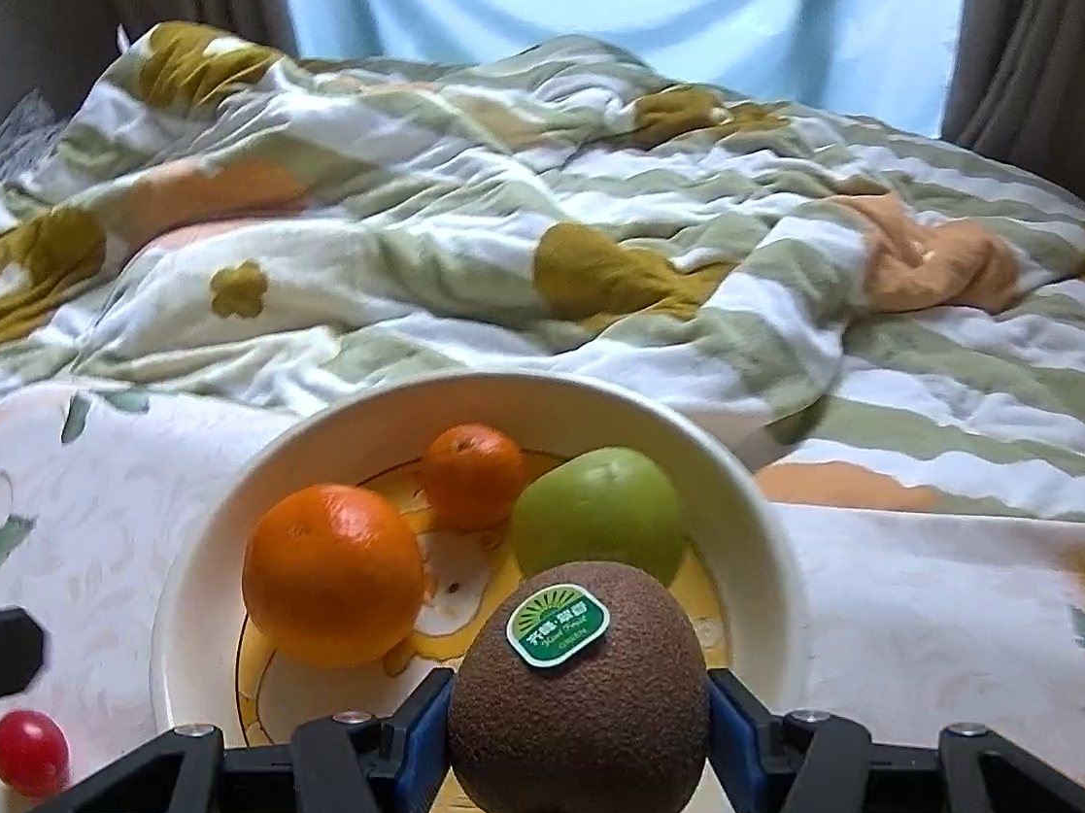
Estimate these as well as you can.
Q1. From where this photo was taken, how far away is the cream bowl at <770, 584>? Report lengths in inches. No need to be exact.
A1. Looks like 8 in.

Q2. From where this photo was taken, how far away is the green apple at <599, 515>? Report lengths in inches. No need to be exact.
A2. Looks like 8 in.

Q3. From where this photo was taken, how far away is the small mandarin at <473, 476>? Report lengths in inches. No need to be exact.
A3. Looks like 9 in.

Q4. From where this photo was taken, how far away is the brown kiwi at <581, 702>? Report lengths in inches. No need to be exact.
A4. Looks like 4 in.

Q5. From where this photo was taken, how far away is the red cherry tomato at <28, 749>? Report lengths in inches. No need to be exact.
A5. Looks like 7 in.

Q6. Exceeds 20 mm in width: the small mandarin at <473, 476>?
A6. Yes

